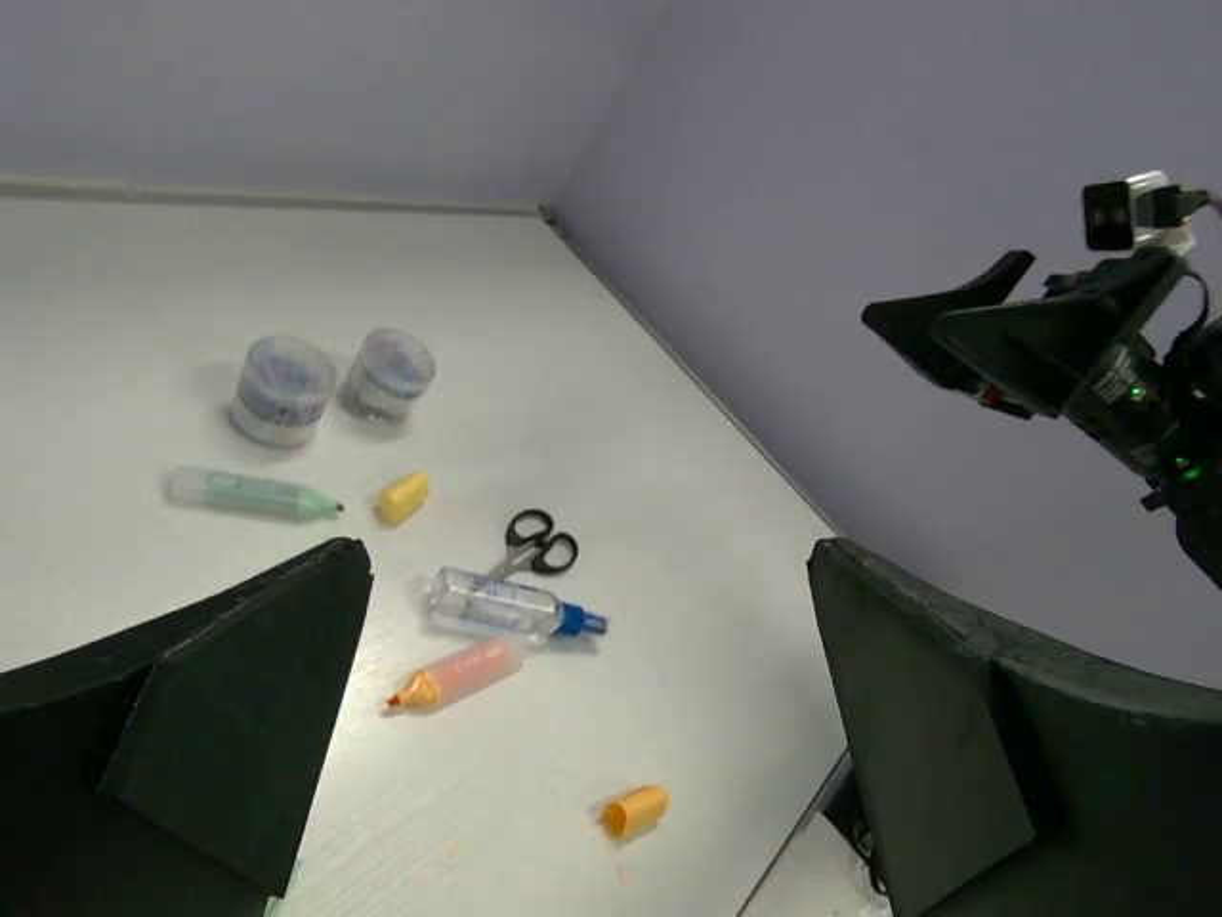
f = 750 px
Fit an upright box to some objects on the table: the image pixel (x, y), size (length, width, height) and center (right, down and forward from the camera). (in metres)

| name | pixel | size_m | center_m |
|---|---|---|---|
| clear bottle | [484, 604] | [0.123, 0.023, 0.029] | [-0.066, 0.107, 0.512] |
| yellow plastic cap | [403, 497] | [0.038, 0.024, 0.020] | [-0.149, 0.030, 0.532] |

